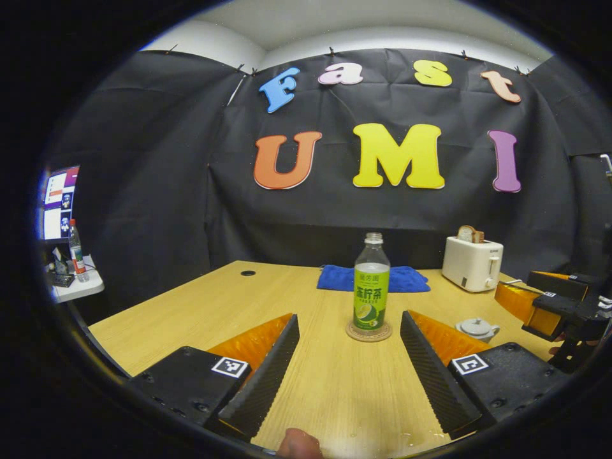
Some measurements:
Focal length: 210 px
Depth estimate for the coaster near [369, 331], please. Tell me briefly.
Depth: 30.4 centimeters.
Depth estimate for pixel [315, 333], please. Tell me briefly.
Depth: 32.6 centimeters.
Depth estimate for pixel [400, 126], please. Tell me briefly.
Depth: 63.7 centimeters.
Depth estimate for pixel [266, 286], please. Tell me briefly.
Depth: 55.2 centimeters.
